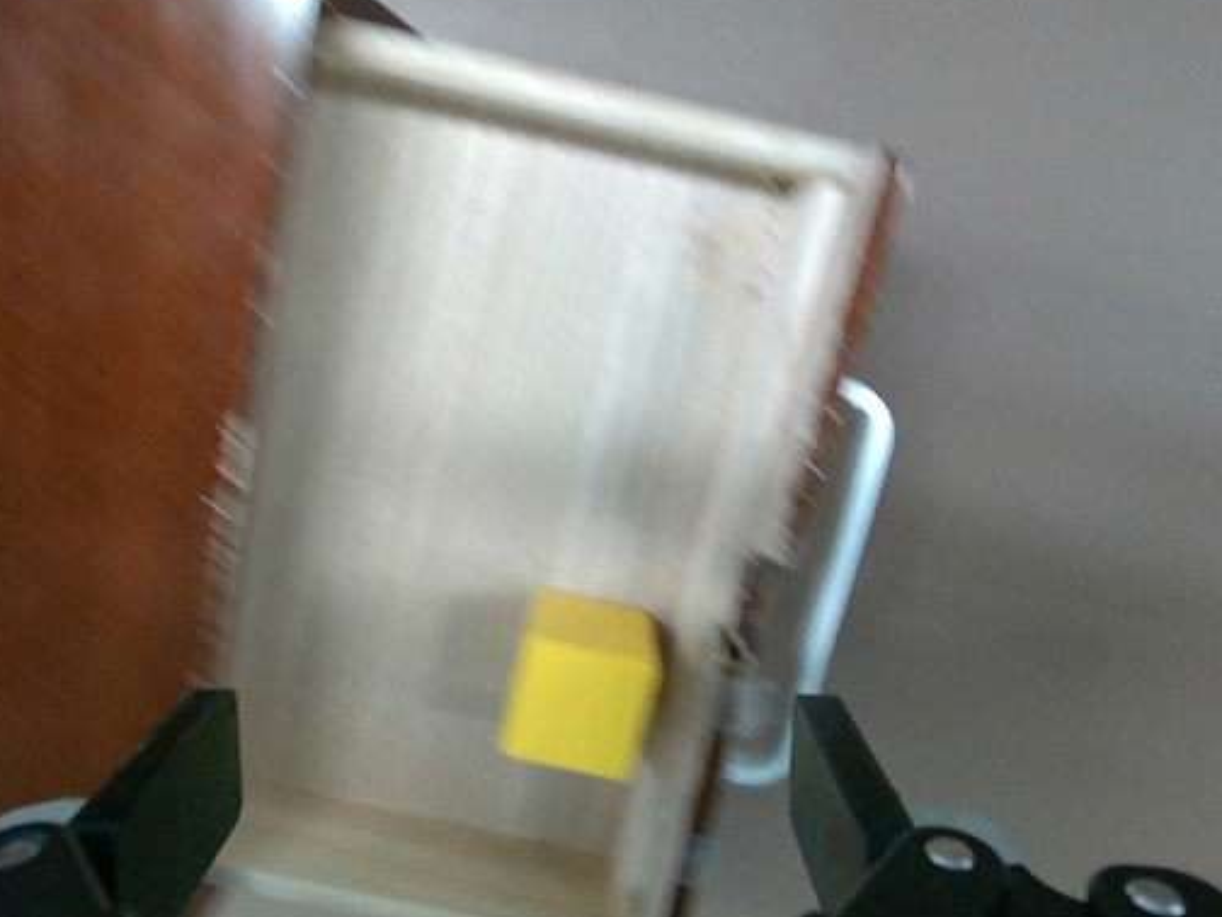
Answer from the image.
> Before the grasp: does the small yellow cube seen at (580, 680) fit within a 90 mm grip aperture?
yes
> Could you estimate how far the small yellow cube seen at (580, 680) is from the camera? (in millimeters)
350 mm
